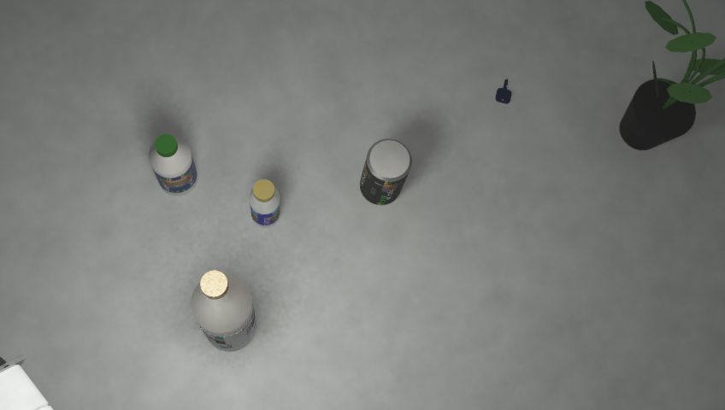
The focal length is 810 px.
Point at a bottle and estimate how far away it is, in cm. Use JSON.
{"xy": [264, 204], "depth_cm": 115.3}
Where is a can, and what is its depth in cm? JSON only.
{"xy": [385, 171], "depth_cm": 116.3}
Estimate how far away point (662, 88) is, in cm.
128.0
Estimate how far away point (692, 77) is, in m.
1.165
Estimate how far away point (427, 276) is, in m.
1.249
